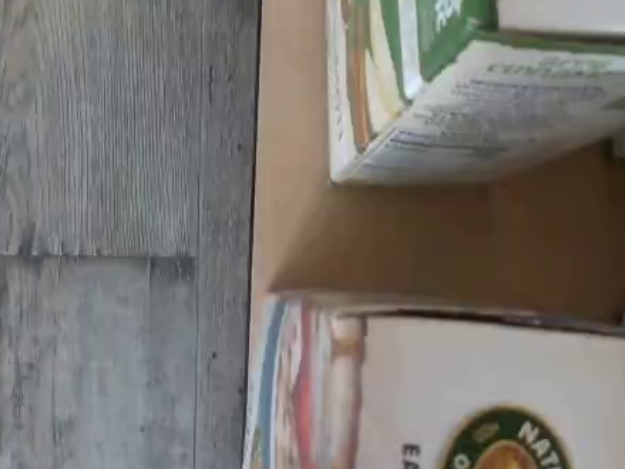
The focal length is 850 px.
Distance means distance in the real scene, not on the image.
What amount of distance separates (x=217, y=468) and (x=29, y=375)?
9.7 cm

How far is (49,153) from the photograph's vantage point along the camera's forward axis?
0.408m

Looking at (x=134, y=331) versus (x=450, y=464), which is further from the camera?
(x=134, y=331)

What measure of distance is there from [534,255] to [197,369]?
16.6 cm

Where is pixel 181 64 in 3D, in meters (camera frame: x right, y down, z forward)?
(-0.063, -0.082, 0.414)

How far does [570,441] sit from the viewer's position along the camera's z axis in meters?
0.130

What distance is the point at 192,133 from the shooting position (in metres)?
0.412

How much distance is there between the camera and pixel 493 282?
33.1cm

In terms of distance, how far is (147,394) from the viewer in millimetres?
401

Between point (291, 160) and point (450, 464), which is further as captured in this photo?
point (291, 160)

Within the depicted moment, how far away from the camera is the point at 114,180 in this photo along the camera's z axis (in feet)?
1.340

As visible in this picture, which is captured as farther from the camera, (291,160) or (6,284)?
(6,284)

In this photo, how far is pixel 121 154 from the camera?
410 mm

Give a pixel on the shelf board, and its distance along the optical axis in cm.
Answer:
(293, 213), 33.2 cm

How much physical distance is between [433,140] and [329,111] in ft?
0.353

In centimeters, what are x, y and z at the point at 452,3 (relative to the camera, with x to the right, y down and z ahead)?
(2.3, -3.8, 14.1)

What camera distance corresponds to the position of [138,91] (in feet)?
1.353

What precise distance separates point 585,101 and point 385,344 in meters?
0.077
